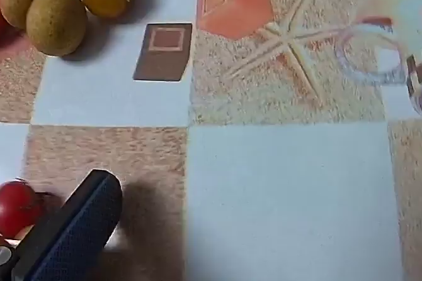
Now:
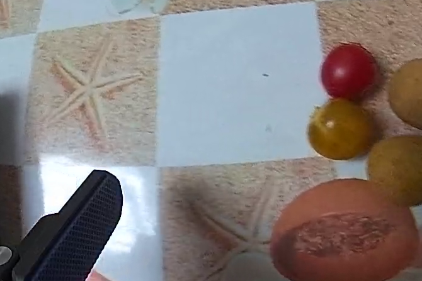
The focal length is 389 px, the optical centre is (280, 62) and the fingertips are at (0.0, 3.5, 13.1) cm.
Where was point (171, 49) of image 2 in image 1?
out of view
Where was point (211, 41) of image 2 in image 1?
out of view
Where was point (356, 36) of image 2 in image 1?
[51, 171]
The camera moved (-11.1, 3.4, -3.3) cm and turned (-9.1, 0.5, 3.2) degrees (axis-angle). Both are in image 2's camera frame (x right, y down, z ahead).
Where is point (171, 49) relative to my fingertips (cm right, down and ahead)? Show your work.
Same point in image 1: out of view, so can't triangulate
Depth by eye: about 15.4 cm
Right of the camera: about -4.5 cm
Down from the camera: about -0.5 cm
From the fingertips = (right, down, depth) - fingertips = (-4.5, -0.5, 15.4) - (0.0, 3.5, 13.1) = (-4.5, -4.0, 2.3) cm
Between the fingers? no
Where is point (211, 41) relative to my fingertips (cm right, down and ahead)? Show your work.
Same point in image 1: out of view, so can't triangulate
Depth by eye: about 15.5 cm
Right of the camera = (x - centre x) * depth / focal length = (211 - 280) * 15.5 / 389 = -2.7 cm
Down from the camera = (y - centre y) * depth / focal length = (41 - 62) * 15.5 / 389 = -0.8 cm
From the fingertips = (right, down, depth) - fingertips = (-2.7, -0.8, 15.5) - (0.0, 3.5, 13.1) = (-2.7, -4.3, 2.4) cm
Between the fingers? no
